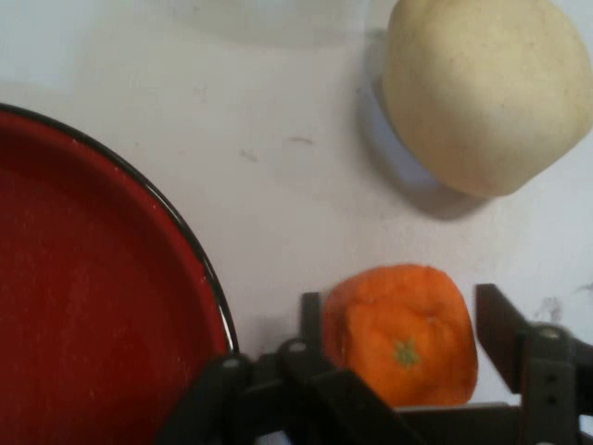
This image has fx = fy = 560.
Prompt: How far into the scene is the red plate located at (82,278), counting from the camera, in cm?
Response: 23.3 cm

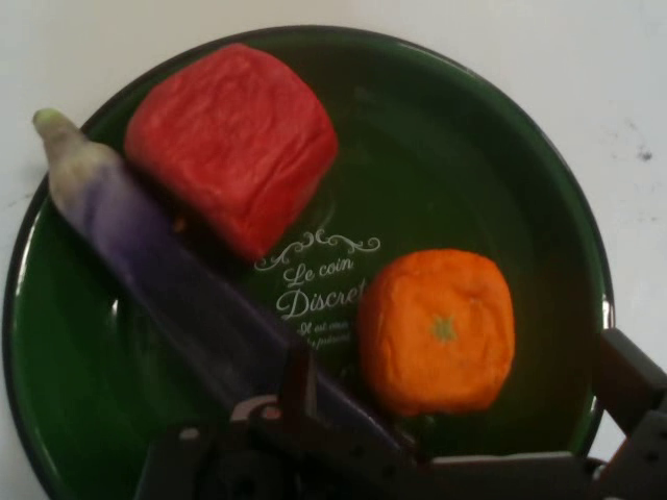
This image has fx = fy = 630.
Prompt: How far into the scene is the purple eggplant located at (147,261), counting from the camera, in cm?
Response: 22.3 cm

